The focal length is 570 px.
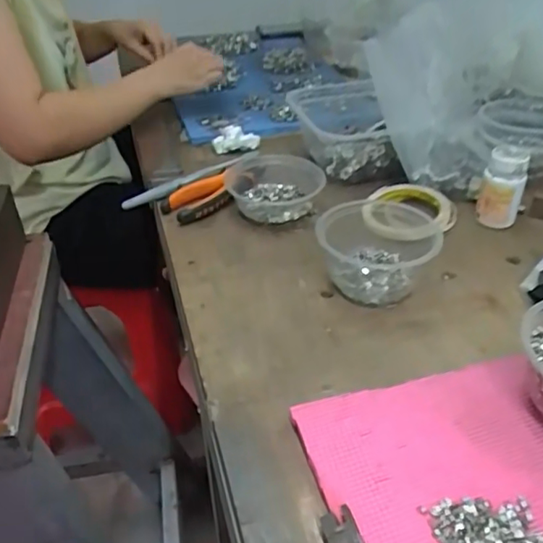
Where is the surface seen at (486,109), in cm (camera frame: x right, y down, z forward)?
(27.6, -20.8, 73.9)

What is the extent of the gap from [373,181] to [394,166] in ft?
0.10

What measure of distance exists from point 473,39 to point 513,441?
20.00 inches

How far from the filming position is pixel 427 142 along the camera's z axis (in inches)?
26.66

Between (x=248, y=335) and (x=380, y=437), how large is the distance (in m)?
0.15

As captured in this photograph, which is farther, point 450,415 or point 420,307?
point 420,307

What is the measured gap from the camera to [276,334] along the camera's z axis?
0.51 meters

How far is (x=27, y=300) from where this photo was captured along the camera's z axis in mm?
610

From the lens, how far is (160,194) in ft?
2.26

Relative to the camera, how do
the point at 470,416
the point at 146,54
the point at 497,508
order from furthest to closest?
the point at 146,54 > the point at 470,416 > the point at 497,508

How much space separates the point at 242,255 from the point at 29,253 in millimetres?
262

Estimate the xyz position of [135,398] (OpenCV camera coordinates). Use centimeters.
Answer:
(-21.3, 19.8, 89.5)

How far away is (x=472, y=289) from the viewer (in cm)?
56.0

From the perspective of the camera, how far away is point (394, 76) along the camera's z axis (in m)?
0.65

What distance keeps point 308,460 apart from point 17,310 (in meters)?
0.37

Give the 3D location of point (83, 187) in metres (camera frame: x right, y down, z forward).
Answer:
(-0.298, -0.133, 0.910)

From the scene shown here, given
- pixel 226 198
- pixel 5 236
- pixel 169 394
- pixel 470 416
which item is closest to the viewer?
pixel 470 416

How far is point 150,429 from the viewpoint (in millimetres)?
943

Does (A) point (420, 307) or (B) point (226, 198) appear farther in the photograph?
(B) point (226, 198)

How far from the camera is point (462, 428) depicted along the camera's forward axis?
1.370ft

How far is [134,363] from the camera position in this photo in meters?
1.32

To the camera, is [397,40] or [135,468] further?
[135,468]

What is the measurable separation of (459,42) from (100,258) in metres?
0.61
